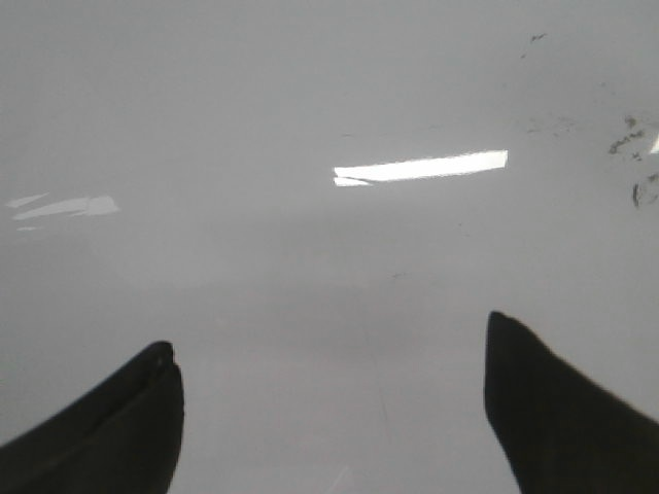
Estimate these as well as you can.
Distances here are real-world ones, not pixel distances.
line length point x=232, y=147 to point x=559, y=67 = 22.3 cm
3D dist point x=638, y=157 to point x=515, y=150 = 7.7 cm
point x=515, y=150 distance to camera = 33.6 cm
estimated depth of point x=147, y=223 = 36.6 cm
